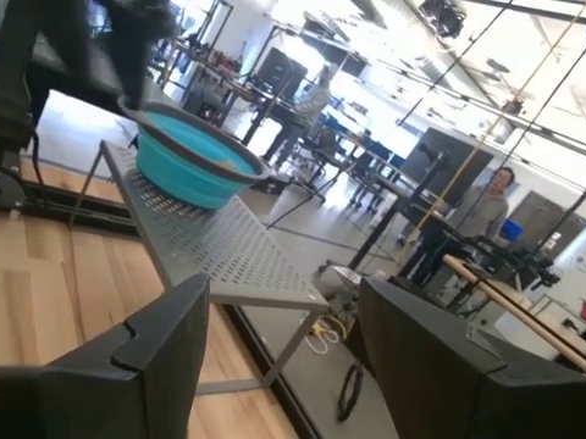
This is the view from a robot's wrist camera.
Could you estimate how far the spot at pixel (x=340, y=123) is from the camera?
[A] 16.0 feet [B] 8.2 feet
A
From the camera's point of view, is the spot at pixel (x=498, y=138) or the person at (x=493, y=194) farther away?
[A] the spot at pixel (x=498, y=138) [B] the person at (x=493, y=194)
A
Let me know the depth of the spot at pixel (x=307, y=194).
[A] 17.6 feet [B] 25.4 feet
A
Could you estimate how far the spot at pixel (x=324, y=168) is from the camera?
[A] 9.7 feet [B] 16.2 feet
B
